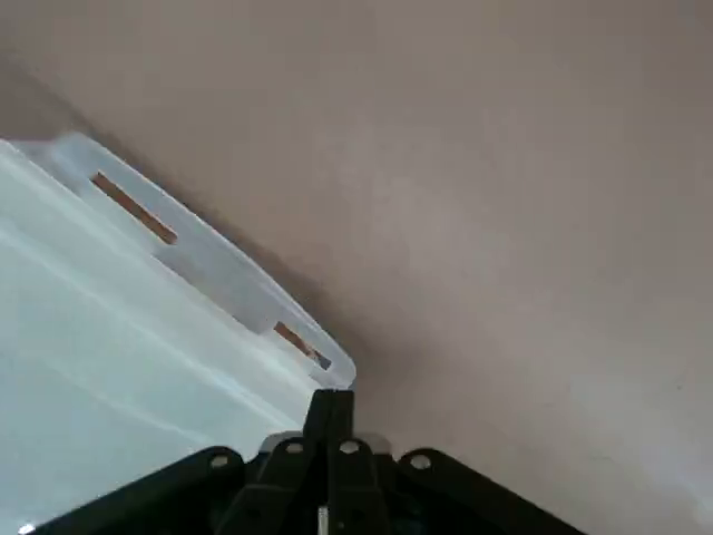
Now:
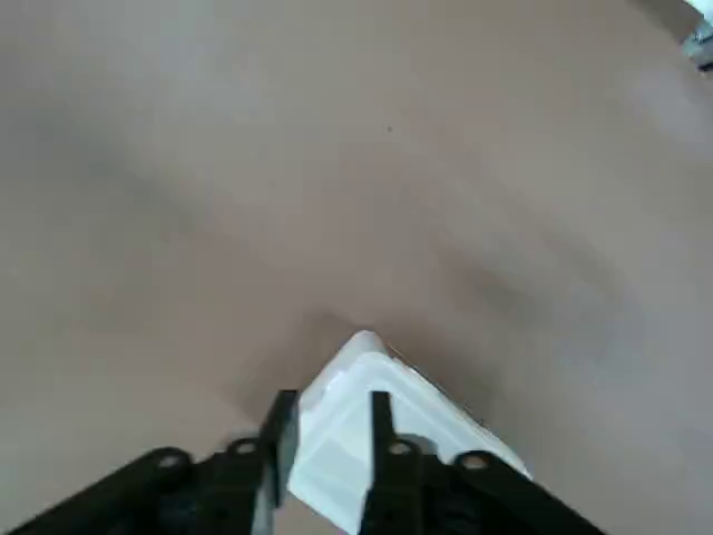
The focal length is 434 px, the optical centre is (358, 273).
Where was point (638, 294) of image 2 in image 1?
[549, 149]
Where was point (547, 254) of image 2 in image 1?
[426, 54]
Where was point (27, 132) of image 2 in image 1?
out of view
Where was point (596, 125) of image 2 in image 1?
out of view
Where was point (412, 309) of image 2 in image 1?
[176, 119]
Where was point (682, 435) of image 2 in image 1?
[565, 353]
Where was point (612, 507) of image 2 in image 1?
[469, 443]
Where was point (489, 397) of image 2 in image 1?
[313, 290]
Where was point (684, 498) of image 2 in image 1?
[551, 428]
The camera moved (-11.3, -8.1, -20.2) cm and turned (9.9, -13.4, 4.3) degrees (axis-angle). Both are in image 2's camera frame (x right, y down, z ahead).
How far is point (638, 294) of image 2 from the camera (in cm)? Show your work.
In image 1: (549, 149)
Lens distortion: small
With the camera's turn undone = (549, 149) rotated by (-9.9, 13.4, -4.3) degrees = (667, 196)
Parallax in y = 196 - 294 = -98 px
Pixels from centre = 196 - 273 = -77 px
Depth = (focal length * move down - pixels from centre * move ahead) / parallax = (434 * (-8.1) - (-77) * (-20.2)) / (-98) = (-3515.4 - 1555.4) / (-98) = -5070.8 / (-98) = 51.7 cm
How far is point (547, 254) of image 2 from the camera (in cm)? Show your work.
In image 1: (426, 54)
Lens distortion: small
With the camera's turn undone = (426, 54) rotated by (-9.9, 13.4, -4.3) degrees = (513, 124)
Parallax in y = 124 - 254 = -130 px
Pixels from centre = 124 - 273 = -149 px
Depth = (focal length * move down - pixels from centre * move ahead) / parallax = (434 * (-8.1) - (-149) * (-20.2)) / (-130) = (-3515.4 - 3009.8) / (-130) = -6525.2 / (-130) = 50.2 cm
